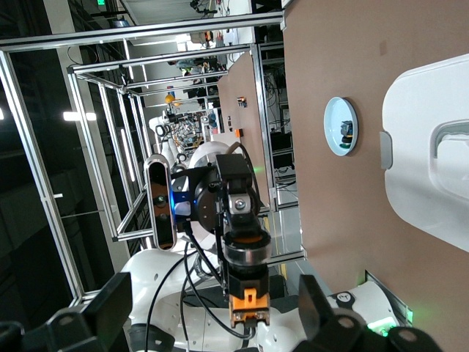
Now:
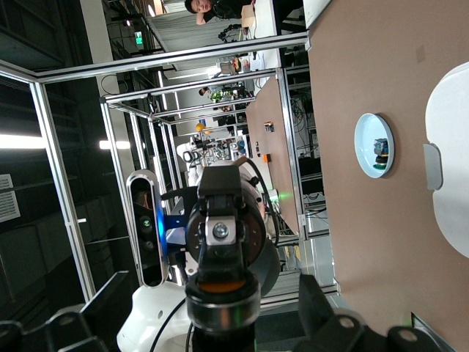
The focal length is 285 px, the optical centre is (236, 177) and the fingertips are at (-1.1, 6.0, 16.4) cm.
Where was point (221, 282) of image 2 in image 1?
[246, 237]
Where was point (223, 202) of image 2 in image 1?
[239, 183]
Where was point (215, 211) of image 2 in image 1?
[234, 190]
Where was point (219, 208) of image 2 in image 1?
[236, 188]
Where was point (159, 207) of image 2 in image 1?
[170, 186]
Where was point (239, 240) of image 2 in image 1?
[252, 210]
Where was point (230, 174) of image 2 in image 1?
[241, 162]
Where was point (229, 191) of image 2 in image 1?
[242, 175]
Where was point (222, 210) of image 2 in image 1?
[238, 189]
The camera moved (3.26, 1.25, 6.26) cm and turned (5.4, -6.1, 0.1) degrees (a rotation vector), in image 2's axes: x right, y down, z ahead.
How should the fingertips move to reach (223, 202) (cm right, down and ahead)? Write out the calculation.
In image 1: (239, 183)
Lens distortion: small
With the camera's turn undone = (239, 183) rotated by (-5.4, 6.1, -0.1) degrees = (270, 210)
Parallax in x = 270 - 223 = 47 px
Pixels from centre = 270 - 236 = 34 px
Depth = (focal length · move right - pixels from centre · move ahead) / parallax = (285 · 3.26 - 34 · 6.26) / 47 = (929.1 - 212.84) / 47 = 716.26 / 47 = 15.2 cm
Right of the camera = (x - centre x) · depth / focal length = (223 - 236) · 15.2 / 285 = -0.7 cm
Down from the camera = (y - centre y) · depth / focal length = (202 - 177) · 15.2 / 285 = 1.3 cm
Offset = (right, down, depth) - fingertips = (-0.7, 1.3, 15.2) - (-1.1, 6.0, 16.4) = (0.4, -4.7, -1.2) cm
Between the fingers? no
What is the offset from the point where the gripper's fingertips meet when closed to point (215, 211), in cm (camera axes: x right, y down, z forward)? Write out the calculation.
In image 1: (234, 190)
Lens distortion: small
With the camera's turn undone = (234, 190) rotated by (-5.4, 6.1, -0.1) degrees = (265, 217)
Parallax in x = 265 - 215 = 50 px
Pixels from centre = 265 - 236 = 29 px
Depth = (focal length · move right - pixels from centre · move ahead) / parallax = (285 · 3.26 - 29 · 6.26) / 50 = (929.1 - 181.54) / 50 = 747.56 / 50 = 15.0 cm
Right of the camera = (x - centre x) · depth / focal length = (215 - 236) · 15.0 / 285 = -1.1 cm
Down from the camera = (y - centre y) · depth / focal length = (211 - 177) · 15.0 / 285 = 1.8 cm
Offset = (right, down, depth) - fingertips = (-1.1, 1.8, 15.0) - (-1.1, 6.0, 16.4) = (0.0, -4.2, -1.4) cm
Between the fingers? no
